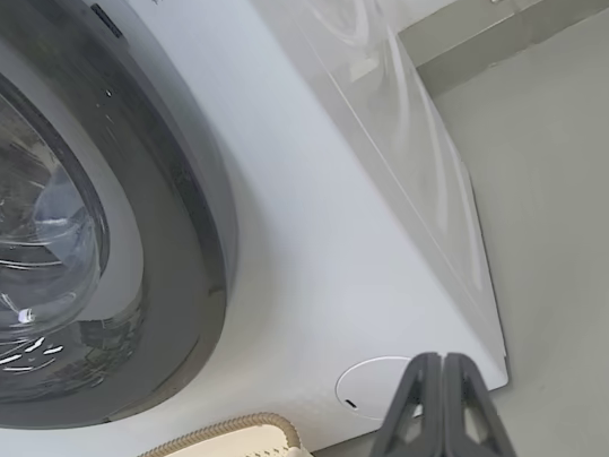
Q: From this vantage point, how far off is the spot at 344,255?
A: 431mm
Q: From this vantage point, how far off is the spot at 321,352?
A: 502mm
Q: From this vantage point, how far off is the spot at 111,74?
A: 325mm
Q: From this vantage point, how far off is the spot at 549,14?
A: 911mm
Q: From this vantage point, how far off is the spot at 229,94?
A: 363mm
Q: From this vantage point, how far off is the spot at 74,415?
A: 485mm
